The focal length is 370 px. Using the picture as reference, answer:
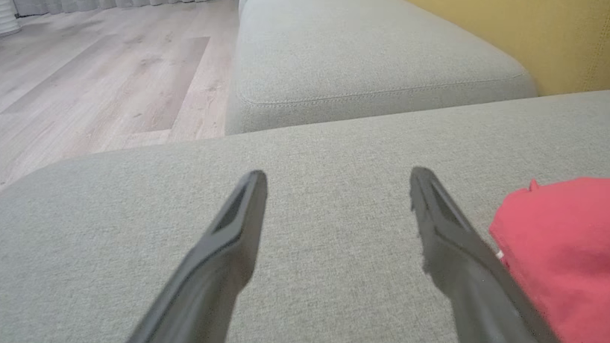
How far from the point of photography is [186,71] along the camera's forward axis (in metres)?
1.750

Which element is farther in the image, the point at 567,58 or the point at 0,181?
the point at 0,181

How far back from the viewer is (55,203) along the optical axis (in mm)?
348

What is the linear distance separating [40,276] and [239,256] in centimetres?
26.1

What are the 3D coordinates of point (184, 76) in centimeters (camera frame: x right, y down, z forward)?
(-55.1, -44.0, 169.8)

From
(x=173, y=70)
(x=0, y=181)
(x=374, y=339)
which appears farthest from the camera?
(x=173, y=70)

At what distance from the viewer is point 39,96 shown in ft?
5.293

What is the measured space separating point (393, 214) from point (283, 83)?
395 millimetres

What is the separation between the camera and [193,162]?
0.377 metres

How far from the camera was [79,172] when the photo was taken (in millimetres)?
396

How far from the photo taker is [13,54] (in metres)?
2.255

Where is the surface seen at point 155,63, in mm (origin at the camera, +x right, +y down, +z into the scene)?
(-758, -555, 1879)

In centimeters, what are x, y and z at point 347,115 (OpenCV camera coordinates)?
(7.1, -9.1, 58.7)

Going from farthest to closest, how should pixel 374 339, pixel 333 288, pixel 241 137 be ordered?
pixel 241 137 → pixel 333 288 → pixel 374 339

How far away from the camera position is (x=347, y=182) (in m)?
0.313

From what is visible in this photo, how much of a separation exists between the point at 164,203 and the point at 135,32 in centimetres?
260.9

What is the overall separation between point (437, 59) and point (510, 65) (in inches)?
5.51

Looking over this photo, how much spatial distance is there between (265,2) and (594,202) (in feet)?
3.797

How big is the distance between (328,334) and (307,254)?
58 millimetres

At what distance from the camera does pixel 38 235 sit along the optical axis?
12.19 inches

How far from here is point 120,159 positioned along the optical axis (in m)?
0.408

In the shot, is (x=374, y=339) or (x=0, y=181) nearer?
(x=374, y=339)

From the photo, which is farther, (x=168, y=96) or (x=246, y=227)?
(x=168, y=96)
